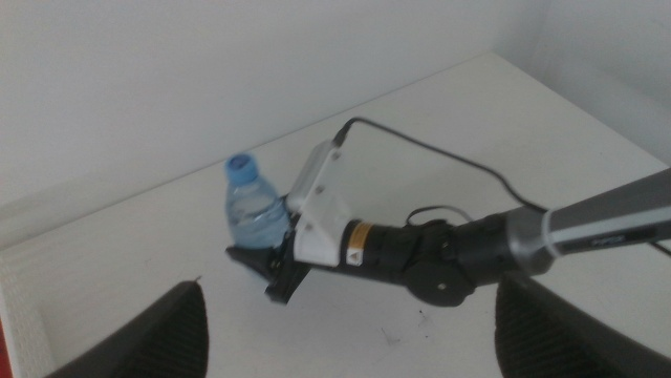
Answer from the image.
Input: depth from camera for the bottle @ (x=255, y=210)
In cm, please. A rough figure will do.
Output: 46 centimetres.
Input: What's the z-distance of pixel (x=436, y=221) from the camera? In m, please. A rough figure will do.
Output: 0.45 metres.
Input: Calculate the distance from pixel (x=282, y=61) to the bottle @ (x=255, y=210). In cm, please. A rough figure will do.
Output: 28 centimetres.
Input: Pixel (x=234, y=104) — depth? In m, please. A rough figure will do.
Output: 0.66 metres.
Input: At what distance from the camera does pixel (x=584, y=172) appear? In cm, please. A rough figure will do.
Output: 69 centimetres.
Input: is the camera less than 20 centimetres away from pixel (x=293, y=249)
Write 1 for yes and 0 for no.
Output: 0
